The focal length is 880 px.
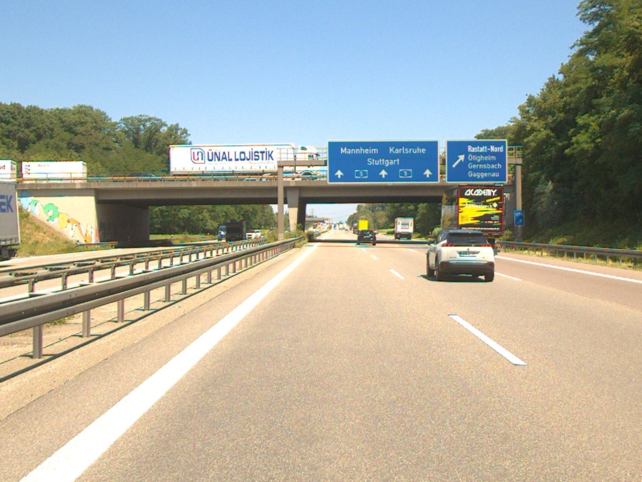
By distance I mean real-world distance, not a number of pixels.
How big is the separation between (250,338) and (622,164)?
45.8 metres

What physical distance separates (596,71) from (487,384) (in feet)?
225

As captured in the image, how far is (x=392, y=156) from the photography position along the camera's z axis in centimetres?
7443

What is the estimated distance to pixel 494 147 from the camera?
243ft

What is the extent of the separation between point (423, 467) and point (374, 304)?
39.5 feet

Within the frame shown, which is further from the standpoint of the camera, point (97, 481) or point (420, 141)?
point (420, 141)

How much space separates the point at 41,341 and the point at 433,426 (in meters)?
7.05

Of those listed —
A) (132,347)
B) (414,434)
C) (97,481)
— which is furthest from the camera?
(132,347)

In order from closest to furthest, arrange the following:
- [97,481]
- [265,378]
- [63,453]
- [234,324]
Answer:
[97,481] → [63,453] → [265,378] → [234,324]

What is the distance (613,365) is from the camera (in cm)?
1005

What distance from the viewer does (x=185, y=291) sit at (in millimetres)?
20511

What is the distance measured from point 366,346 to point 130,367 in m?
3.20

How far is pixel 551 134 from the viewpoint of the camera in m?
73.8

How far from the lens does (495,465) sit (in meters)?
5.62

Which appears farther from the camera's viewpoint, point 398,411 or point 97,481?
point 398,411

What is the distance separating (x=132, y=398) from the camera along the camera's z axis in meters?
7.96

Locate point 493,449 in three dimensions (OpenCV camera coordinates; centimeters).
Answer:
(121, 139, 615)

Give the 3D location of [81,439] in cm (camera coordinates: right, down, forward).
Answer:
(-172, 136, 644)

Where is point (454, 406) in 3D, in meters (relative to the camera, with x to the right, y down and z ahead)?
(1.16, 1.37, 7.62)

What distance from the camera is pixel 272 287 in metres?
23.0

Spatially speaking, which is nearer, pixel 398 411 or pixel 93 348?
pixel 398 411

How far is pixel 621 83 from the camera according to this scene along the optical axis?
59220mm

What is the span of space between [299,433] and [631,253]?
115 ft
